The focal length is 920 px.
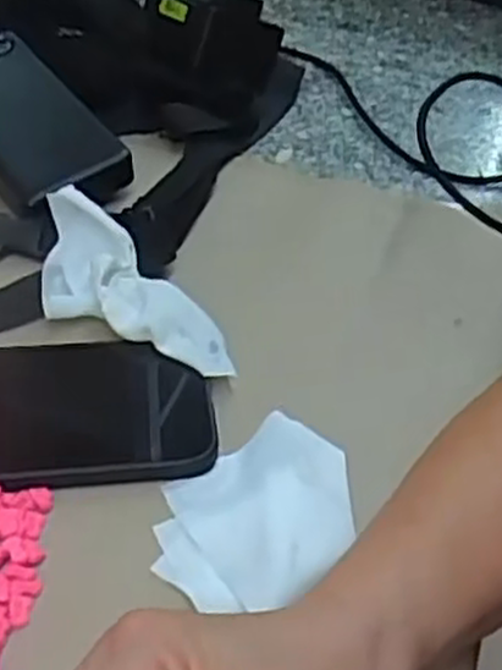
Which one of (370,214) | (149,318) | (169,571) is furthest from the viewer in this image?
(370,214)

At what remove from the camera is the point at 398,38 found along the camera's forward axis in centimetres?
77.2

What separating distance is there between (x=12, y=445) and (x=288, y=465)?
0.471 ft

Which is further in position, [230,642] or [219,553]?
[219,553]

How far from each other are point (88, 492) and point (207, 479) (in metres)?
0.05

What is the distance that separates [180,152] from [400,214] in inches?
5.98

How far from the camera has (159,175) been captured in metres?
0.57

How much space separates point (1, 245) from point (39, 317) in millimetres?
66

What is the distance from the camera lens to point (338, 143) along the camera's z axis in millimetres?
622

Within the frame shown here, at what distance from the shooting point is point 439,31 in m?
0.80

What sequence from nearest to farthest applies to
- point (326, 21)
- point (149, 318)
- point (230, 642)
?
1. point (230, 642)
2. point (149, 318)
3. point (326, 21)

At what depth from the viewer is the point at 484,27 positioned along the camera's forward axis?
2.657 feet

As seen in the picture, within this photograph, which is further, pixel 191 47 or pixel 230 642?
pixel 191 47

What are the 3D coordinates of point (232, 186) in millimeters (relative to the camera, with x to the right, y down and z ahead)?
(-11, -92, 566)

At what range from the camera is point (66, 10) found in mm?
637

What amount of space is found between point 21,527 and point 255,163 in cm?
30.4

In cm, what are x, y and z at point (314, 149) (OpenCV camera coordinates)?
(4.3, -12.5, 61.5)

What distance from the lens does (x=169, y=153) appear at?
23.63 inches

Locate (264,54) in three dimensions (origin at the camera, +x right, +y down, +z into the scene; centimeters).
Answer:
(1.0, -20.2, 65.0)

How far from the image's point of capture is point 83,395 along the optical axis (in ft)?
1.49

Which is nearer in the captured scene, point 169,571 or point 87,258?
point 169,571

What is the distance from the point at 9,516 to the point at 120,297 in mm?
123

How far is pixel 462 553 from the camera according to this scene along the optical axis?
0.31m
